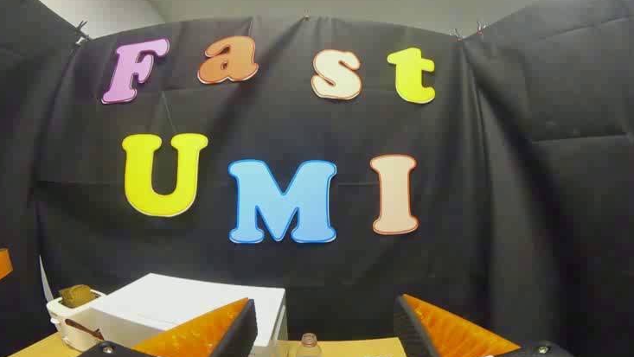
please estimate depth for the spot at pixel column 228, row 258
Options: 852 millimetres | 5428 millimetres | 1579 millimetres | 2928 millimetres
852 millimetres
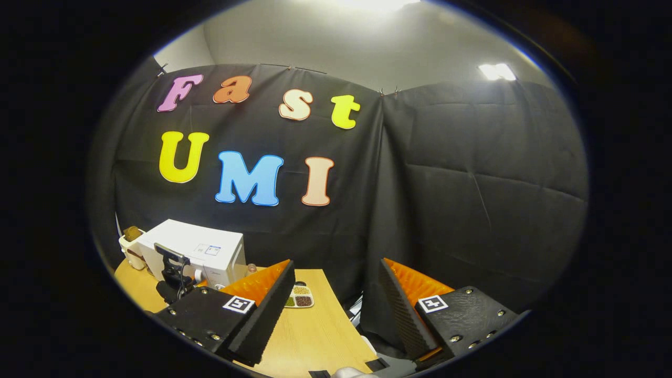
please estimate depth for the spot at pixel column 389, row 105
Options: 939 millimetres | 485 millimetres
939 millimetres
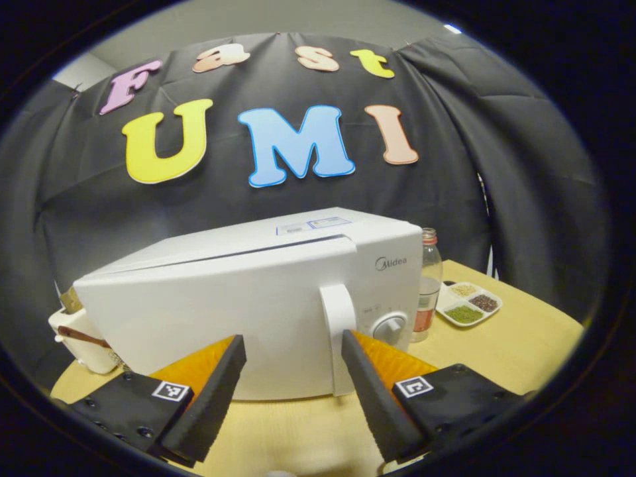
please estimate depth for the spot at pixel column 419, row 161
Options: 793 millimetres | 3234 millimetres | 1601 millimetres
793 millimetres
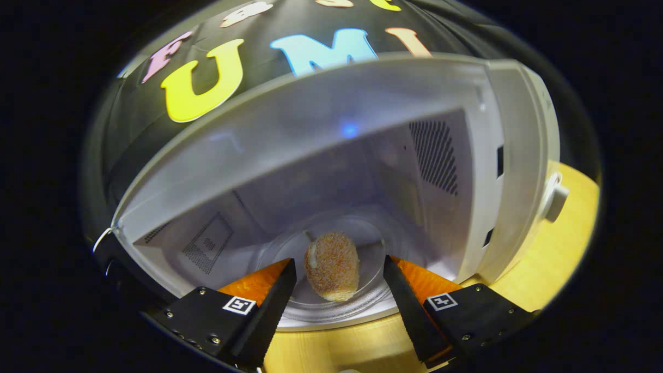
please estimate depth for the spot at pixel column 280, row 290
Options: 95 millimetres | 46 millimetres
95 millimetres
